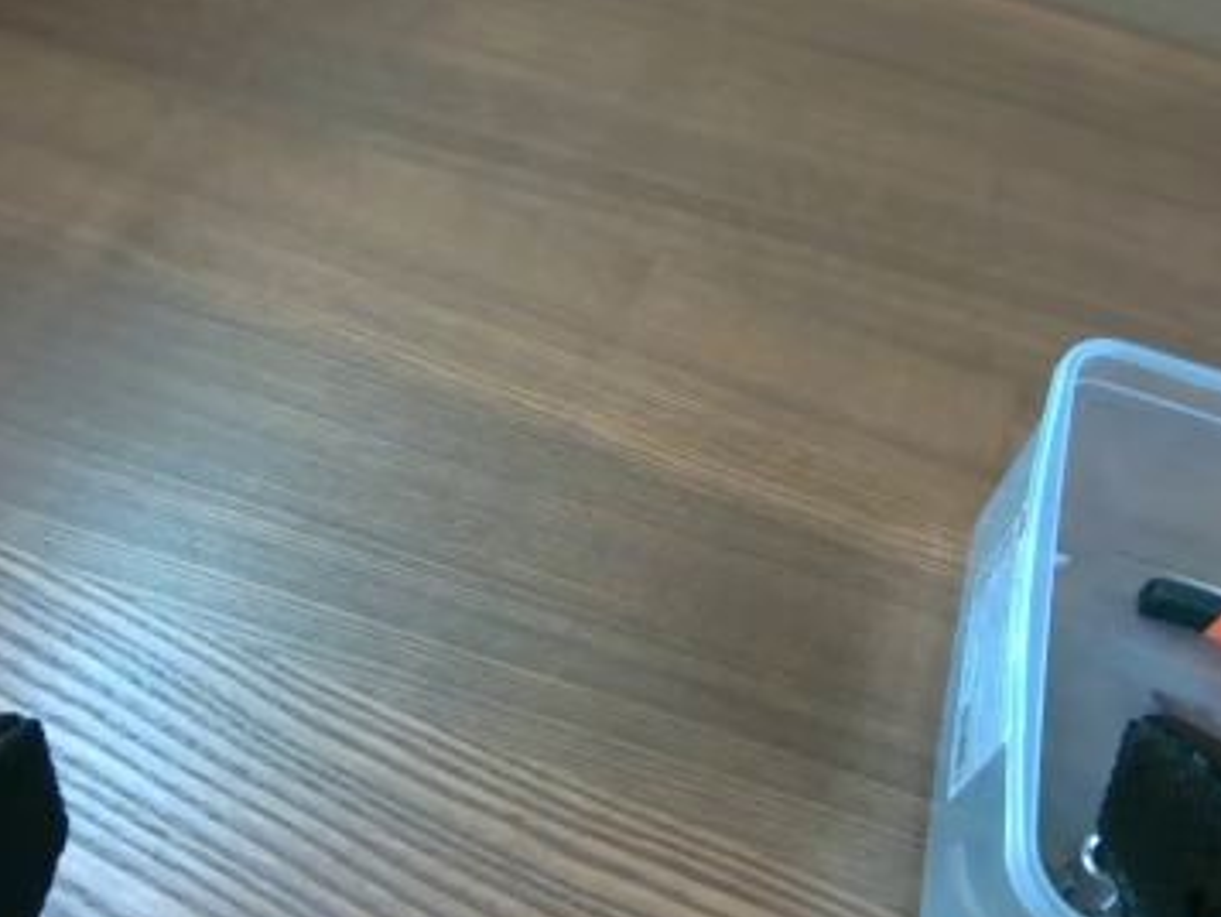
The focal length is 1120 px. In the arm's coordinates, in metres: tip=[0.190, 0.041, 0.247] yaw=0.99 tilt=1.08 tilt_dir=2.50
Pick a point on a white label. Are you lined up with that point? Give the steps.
White label: at (990, 720)
Where the gripper would land if lowered vertically: below the picture
Error right in the picture: about 0.133 m
Error up in the picture: about 0.074 m
Picture right, in the arm's axes = (cos(yaw), sin(yaw)) = (cos(0.99), sin(0.99)) = (0.549, 0.836)
Picture up, in the arm's axes = (-sin(yaw), cos(yaw)) = (-0.836, 0.549)
Move = error right * picture right + error up * picture up = 0.133 * (0.549, 0.836) + 0.074 * (-0.836, 0.549) = (0.011, 0.152) m
Goal = tip + move = (0.190, 0.041) + (0.011, 0.152) = (0.201, 0.193) m
Length of the move = sqrt(0.011^2 + 0.152^2) = 0.152 m
Lined up (within 0.02 m)? 0.152 >= 0.02, so no
